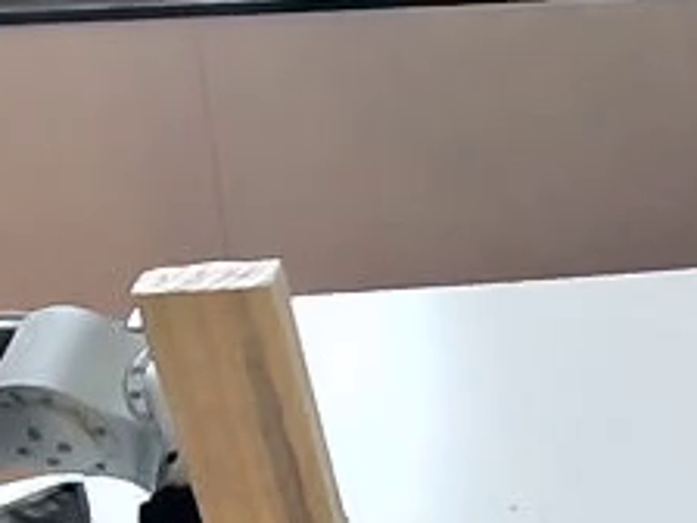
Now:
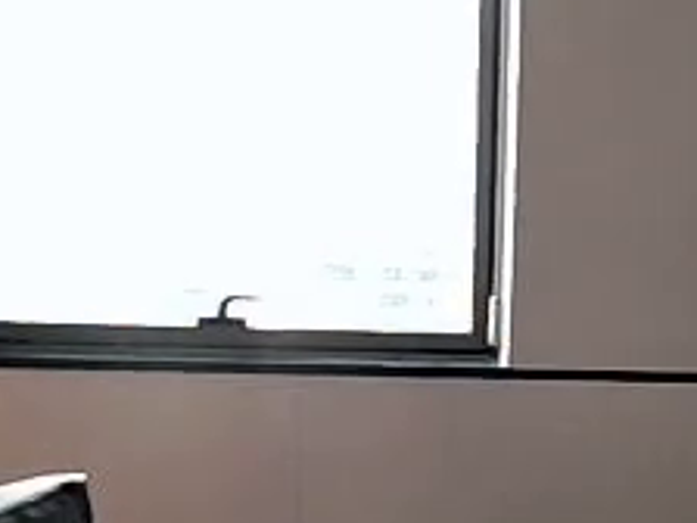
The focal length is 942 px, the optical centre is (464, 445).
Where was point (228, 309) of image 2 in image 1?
out of view
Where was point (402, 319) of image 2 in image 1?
out of view
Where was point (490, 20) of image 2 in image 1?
out of view
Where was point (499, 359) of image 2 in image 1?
out of view
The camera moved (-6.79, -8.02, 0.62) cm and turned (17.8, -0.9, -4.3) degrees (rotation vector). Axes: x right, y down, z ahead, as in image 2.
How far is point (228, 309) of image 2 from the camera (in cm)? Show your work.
In image 1: out of view, so can't triangulate
Estimated depth ~ 149.7 cm
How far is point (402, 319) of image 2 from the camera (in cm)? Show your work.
In image 1: out of view, so can't triangulate
Estimated depth ~ 151.8 cm
